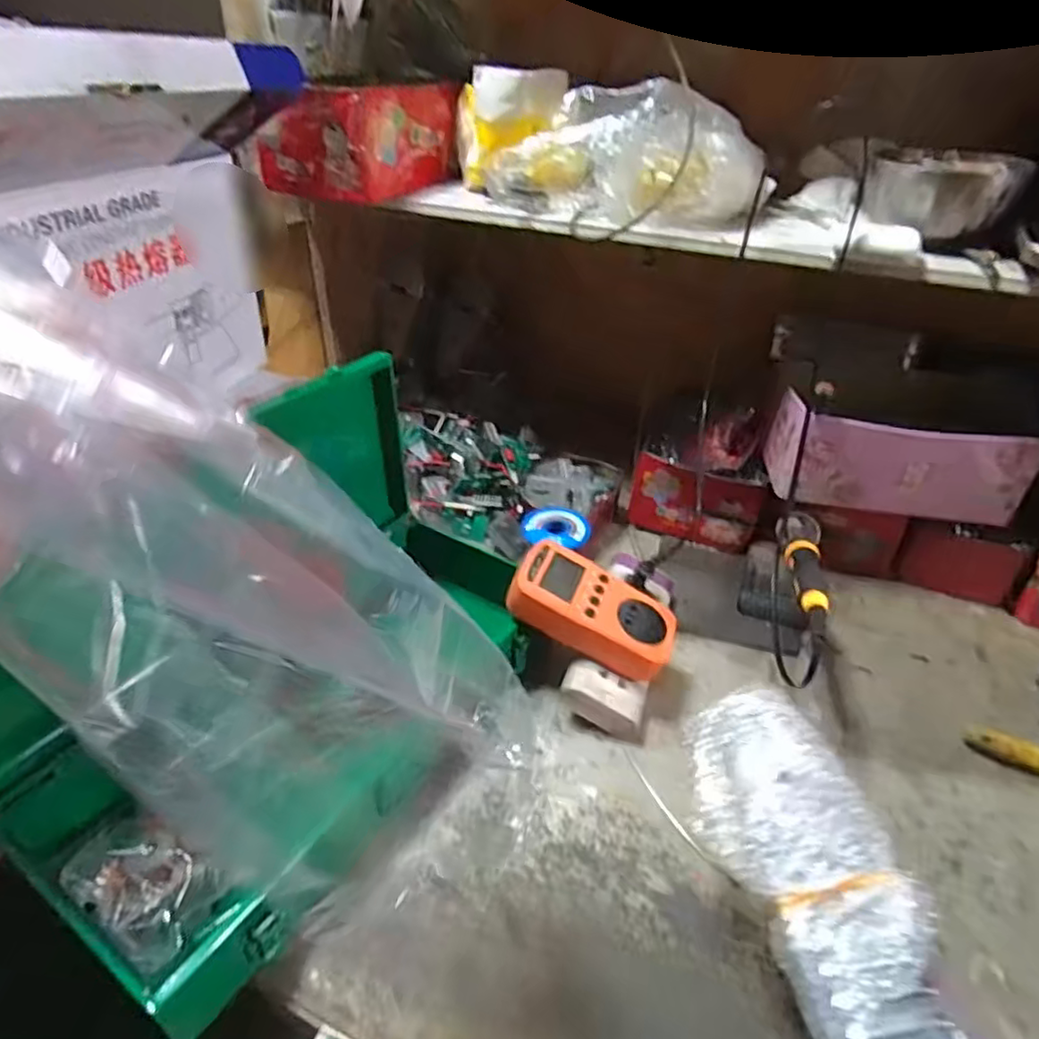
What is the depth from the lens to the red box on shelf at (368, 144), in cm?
62.8
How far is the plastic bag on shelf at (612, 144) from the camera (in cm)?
52.9
